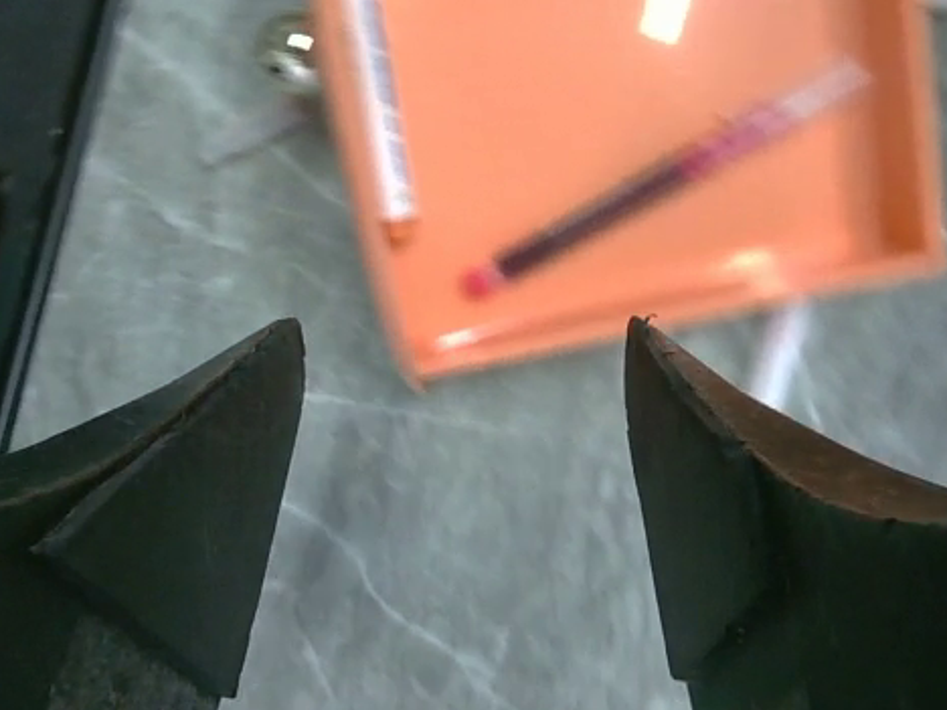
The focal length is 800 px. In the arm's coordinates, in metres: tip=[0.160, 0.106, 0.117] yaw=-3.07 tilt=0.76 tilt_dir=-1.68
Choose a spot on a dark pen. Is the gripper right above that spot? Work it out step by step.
Dark pen: pixel (664, 187)
Where the gripper would land: (418, 256)
Offset right in the picture ≈ 0.082 m
Offset up in the picture ≈ 0.021 m
Picture right, in the arm's axes = (cos(yaw), sin(yaw)) = (cos(-3.07), sin(-3.07)) = (-0.997, -0.072)
Picture up, in the arm's axes = (-sin(yaw), cos(yaw)) = (0.072, -0.997)
Move = offset right × picture right + offset up × picture up = 0.082 × (-0.997, -0.072) + 0.021 × (0.072, -0.997) = (-0.080, -0.027) m
New position = tip + move = (0.160, 0.106) + (-0.080, -0.027) = (0.080, 0.079) m
Length of the move = √((-0.080)² + (-0.027)²) = 0.084 m
Lined up (within 0.02 m)? 0.084 ≥ 0.02, so no
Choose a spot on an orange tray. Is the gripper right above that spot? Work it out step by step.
Orange tray: pixel (533, 25)
Where the gripper would land: (418, 256)
Offset right in the picture ≈ 0.038 m
Offset up in the picture ≈ 0.073 m
Picture right, in the arm's axes = (cos(yaw), sin(yaw)) = (cos(-3.07), sin(-3.07)) = (-0.997, -0.072)
Picture up, in the arm's axes = (-sin(yaw), cos(yaw)) = (0.072, -0.997)
Move = offset right × picture right + offset up × picture up = 0.038 × (-0.997, -0.072) + 0.073 × (0.072, -0.997) = (-0.033, -0.076) m
New position = tip + move = (0.160, 0.106) + (-0.033, -0.076) = (0.127, 0.030) m
Length of the move = √((-0.033)² + (-0.076)²) = 0.083 m
Lined up (within 0.02 m)? 0.083 ≥ 0.02, so no
